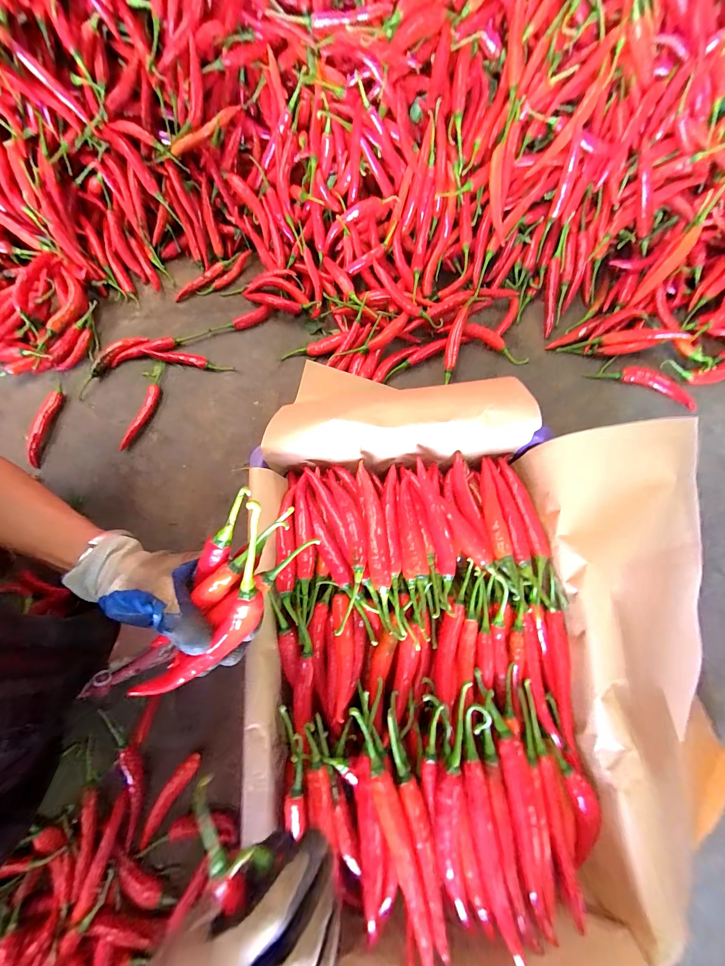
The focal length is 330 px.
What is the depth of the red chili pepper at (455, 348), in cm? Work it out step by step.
Edge pixels: (463, 306), (444, 383)
Real size ≈ 12.0 cm
Size in the image = sqrt((463 - 444)^2 + (383 - 306)^2) = 79 px
Distance from the camera = focal length * real size / size in the image = 330 * 12.0 / 79 = 50.1 cm
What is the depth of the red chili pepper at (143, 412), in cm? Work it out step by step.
Edge pixels: (159, 362), (128, 450)
Real size ≈ 14.9 cm
Size in the image = sqrt((159 - 128)^2 + (450 - 362)^2) = 93 px
Distance from the camera = focal length * real size / size in the image = 330 * 14.9 / 93 = 52.9 cm
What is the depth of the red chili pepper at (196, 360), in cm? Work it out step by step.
Edge pixels: (148, 353), (232, 368)
Real size ≈ 13.9 cm
Size in the image = sqrt((232 - 148)^2 + (368 - 353)^2) = 85 px
Distance from the camera = focal length * real size / size in the image = 330 * 13.9 / 85 = 54.0 cm
